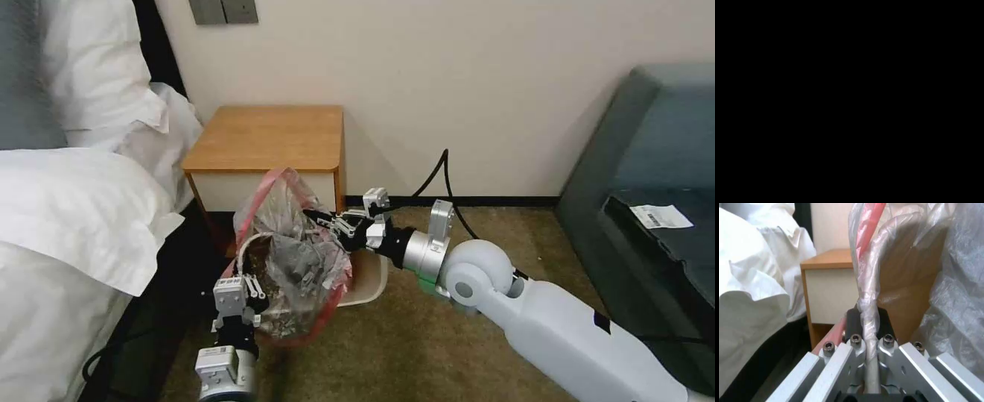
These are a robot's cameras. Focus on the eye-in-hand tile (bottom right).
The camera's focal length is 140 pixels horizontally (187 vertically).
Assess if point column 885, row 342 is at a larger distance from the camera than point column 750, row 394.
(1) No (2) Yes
1
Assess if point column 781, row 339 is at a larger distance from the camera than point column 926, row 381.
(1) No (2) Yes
2
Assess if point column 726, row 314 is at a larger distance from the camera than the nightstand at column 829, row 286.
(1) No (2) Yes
1
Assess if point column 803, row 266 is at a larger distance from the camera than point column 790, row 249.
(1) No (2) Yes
1
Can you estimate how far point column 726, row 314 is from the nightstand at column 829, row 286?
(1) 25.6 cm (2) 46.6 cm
1
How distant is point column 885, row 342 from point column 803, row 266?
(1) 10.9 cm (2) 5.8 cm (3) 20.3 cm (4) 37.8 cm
4
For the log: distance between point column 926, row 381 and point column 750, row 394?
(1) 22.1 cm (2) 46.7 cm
2
